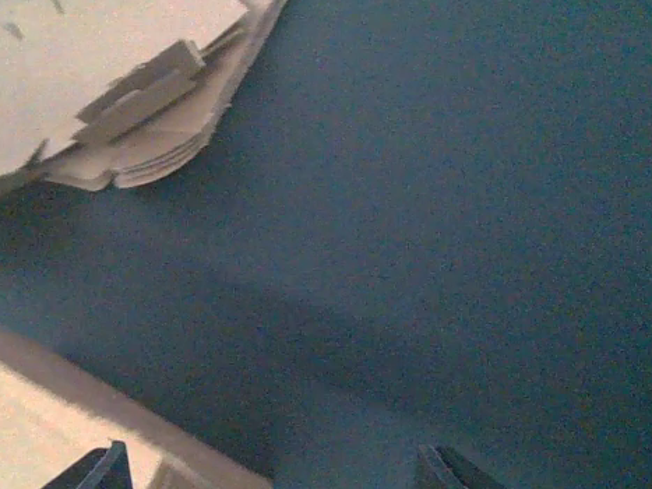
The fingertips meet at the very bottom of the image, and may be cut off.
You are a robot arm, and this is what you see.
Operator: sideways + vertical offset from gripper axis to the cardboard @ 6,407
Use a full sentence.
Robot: To center the cardboard @ 6,407 on the tool axis, the gripper moves 11.2 cm left and 7.8 cm down.
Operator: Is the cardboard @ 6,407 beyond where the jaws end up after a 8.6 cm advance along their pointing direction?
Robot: Yes
